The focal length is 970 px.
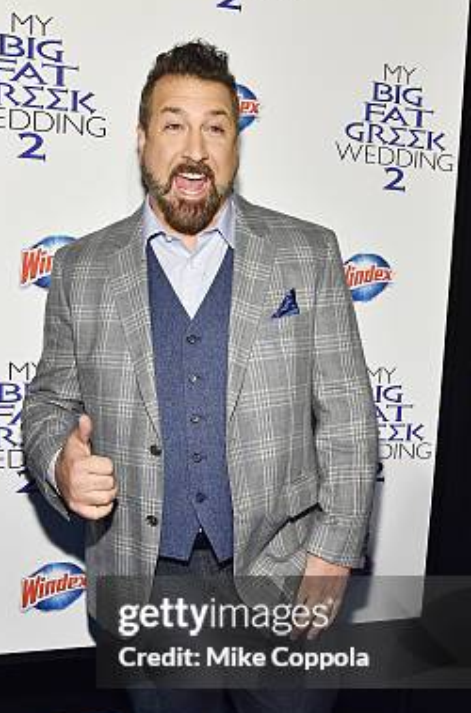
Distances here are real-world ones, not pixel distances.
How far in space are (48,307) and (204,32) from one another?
838 mm

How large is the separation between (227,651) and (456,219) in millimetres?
1396

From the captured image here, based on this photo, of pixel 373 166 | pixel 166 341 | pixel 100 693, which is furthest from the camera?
pixel 100 693

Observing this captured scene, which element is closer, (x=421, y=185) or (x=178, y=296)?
(x=178, y=296)

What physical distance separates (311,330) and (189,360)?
0.27 meters

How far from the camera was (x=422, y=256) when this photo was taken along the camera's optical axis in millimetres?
2777

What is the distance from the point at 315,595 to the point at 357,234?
3.49ft

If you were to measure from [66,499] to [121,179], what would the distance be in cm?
91

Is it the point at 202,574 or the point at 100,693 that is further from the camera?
the point at 100,693

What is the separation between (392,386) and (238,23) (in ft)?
3.47

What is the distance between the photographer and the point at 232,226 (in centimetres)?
211

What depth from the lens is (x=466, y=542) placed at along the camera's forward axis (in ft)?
10.8

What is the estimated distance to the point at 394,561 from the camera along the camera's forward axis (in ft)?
9.31

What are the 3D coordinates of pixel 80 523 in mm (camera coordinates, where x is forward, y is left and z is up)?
(2628, 428, -461)

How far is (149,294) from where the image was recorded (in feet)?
6.78

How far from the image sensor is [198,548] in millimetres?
2062

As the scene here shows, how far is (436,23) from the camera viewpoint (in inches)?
107

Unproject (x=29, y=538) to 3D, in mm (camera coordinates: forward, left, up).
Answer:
(2549, 553, -489)

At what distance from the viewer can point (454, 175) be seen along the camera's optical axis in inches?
110

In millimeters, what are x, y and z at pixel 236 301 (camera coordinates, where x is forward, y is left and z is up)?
(2020, -1, 111)

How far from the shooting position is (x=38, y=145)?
7.89 ft

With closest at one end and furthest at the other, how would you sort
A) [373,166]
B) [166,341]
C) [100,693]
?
[166,341] → [373,166] → [100,693]
